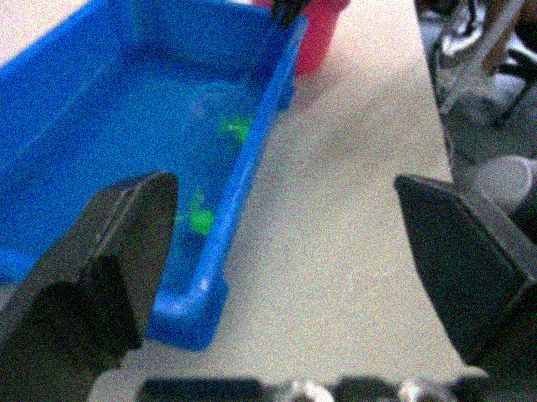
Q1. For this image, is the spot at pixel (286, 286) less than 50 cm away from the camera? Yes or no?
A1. Yes.

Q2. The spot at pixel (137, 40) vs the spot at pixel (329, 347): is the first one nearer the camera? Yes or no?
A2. No.

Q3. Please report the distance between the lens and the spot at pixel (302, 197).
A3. 28.1 cm.

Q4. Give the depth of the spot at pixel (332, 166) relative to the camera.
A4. 31.0 cm.

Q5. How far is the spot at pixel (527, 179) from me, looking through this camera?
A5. 42.3 cm.

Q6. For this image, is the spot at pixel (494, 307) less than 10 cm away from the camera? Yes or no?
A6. Yes.

